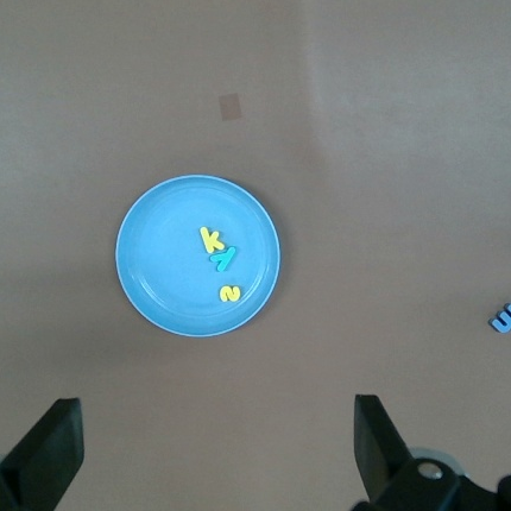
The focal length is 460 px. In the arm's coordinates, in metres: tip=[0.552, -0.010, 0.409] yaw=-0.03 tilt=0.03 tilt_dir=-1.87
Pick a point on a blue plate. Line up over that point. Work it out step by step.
Blue plate: at (172, 279)
Where the gripper would land: (244, 241)
Gap right in the picture: about -0.092 m
Gap up in the picture: about -0.048 m
Picture right, in the arm's axes = (cos(yaw), sin(yaw)) = (cos(-0.03), sin(-0.03)) = (1.000, -0.030)
Picture up, in the arm's axes = (-sin(yaw), cos(yaw)) = (0.030, 1.000)
Move = gap right * picture right + gap up * picture up = -0.092 * (1.000, -0.030) + (-0.048) * (0.030, 1.000) = (-0.093, -0.045) m
Target = tip + move = (0.552, -0.010) + (-0.093, -0.045) = (0.459, -0.055) m
Distance to move = sqrt((-0.093)^2 + (-0.045)^2) = 0.103 m
Lined up before moving (within 0.02 m)? 0.103 >= 0.02, so no
